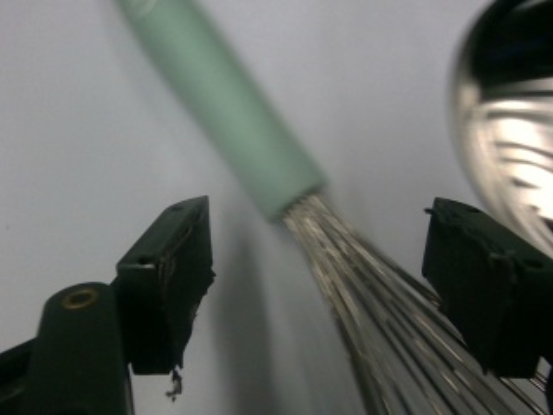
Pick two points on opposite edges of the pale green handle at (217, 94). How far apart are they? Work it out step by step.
Physical size: about 2.5 cm
Edges: (192, 113), (248, 73)
Size in pixels = sqrt((248 - 192)^2 + (113 - 73)^2) = 69 px
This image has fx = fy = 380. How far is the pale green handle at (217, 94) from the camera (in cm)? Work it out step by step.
Distance = focal length * physical size / size in pixels = 380 * 2.5 / 69 = 13.8 cm
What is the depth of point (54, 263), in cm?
11.8
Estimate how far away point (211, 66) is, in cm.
13.0
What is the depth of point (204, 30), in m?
0.136
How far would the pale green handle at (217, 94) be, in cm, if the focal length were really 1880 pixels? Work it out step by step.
Distance = focal length * physical size / size in pixels = 1880 * 2.5 / 69 = 68.1 cm
